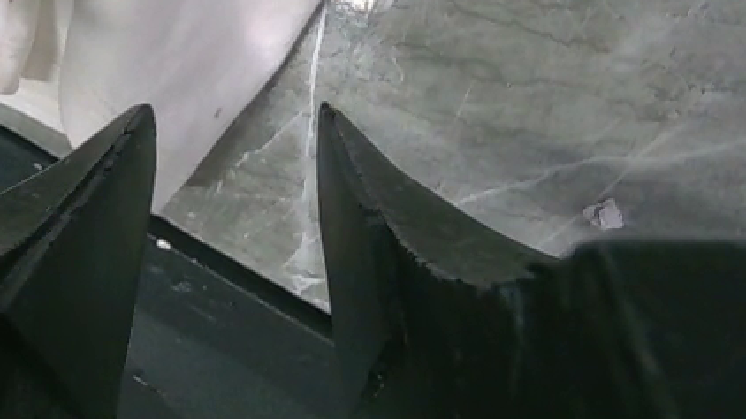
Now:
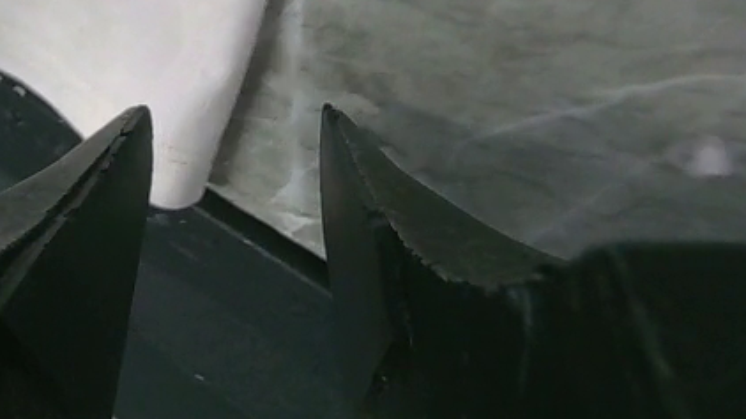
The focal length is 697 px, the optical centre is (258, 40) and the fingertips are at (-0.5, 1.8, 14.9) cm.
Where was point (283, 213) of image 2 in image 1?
[294, 275]
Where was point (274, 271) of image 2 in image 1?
[284, 326]
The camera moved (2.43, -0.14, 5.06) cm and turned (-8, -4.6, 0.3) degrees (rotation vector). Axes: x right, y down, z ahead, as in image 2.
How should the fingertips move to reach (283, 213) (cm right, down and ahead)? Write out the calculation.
In image 1: (294, 275)
Lens distortion: small
Corrected for the turn = (294, 275) rotated by (8, 4.6, -0.3) degrees = (349, 172)
Disparity in x = 349 − 283 = 66 px
Pixels from centre = 349 − 258 = 91 px
Depth = (focal length × move right − pixels from centre × move ahead) ÷ disparity = (697 × 2.43 − 91 × 5.06) ÷ 66 = (1693.71 − 460.46) ÷ 66 = 1233.25 ÷ 66 = 18.7 cm
Right of the camera = (x − centre x) × depth ÷ focal length = (283 − 258) × 18.7 ÷ 697 = 0.7 cm
Down from the camera = (y − centre y) × depth ÷ focal length = (213 − 40) × 18.7 ÷ 697 = 4.6 cm
Offset = (right, down, depth) − fingertips = (0.7, 4.6, 18.7) − (-0.5, 1.8, 14.9) = (1.2, 2.8, 3.8) cm
If I closed now, would that point be between the fingertips? no
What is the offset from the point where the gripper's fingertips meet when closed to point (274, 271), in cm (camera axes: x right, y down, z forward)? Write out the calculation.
In image 1: (284, 326)
Lens distortion: small
Corrected for the turn = (284, 326) rotated by (8, 4.6, -0.3) degrees = (339, 219)
Disparity in x = 339 − 274 = 65 px
Pixels from centre = 339 − 258 = 81 px
Depth = (focal length × move right − pixels from centre × move ahead) ÷ disparity = (697 × 2.43 − 81 × 5.06) ÷ 65 = (1693.71 − 409.86) ÷ 65 = 1283.85 ÷ 65 = 19.8 cm
Right of the camera = (x − centre x) × depth ÷ focal length = (274 − 258) × 19.8 ÷ 697 = 0.5 cm
Down from the camera = (y − centre y) × depth ÷ focal length = (271 − 40) × 19.8 ÷ 697 = 6.6 cm
Offset = (right, down, depth) − fingertips = (0.5, 6.6, 19.8) − (-0.5, 1.8, 14.9) = (1.0, 4.8, 4.9) cm
If I closed now, would that point be between the fingertips? no
